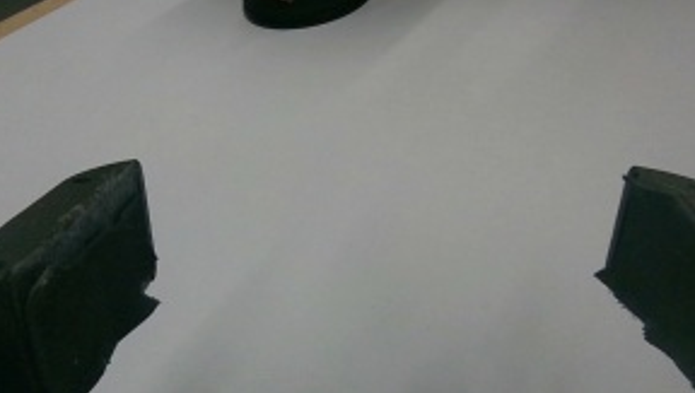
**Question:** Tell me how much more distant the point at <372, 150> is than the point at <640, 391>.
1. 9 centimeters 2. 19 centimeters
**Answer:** 1

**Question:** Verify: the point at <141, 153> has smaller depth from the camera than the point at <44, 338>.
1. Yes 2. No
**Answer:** 2

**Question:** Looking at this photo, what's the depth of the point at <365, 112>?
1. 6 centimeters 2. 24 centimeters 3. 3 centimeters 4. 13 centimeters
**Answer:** 2

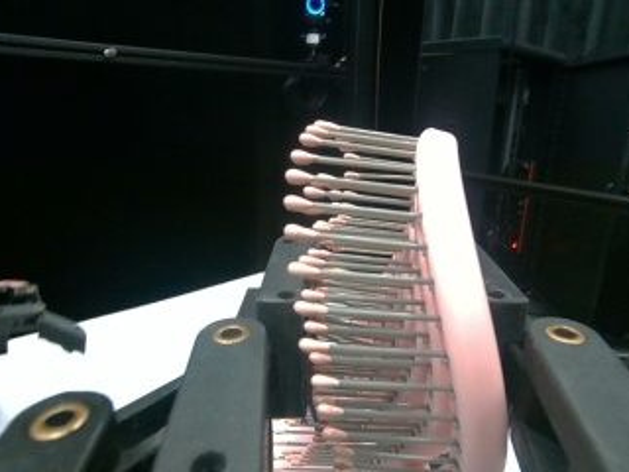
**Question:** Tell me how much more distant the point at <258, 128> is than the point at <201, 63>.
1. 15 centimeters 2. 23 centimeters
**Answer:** 2

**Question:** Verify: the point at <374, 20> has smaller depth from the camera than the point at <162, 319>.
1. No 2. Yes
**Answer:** 1

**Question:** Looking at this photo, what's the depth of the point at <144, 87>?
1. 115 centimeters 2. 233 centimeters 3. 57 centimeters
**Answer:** 1

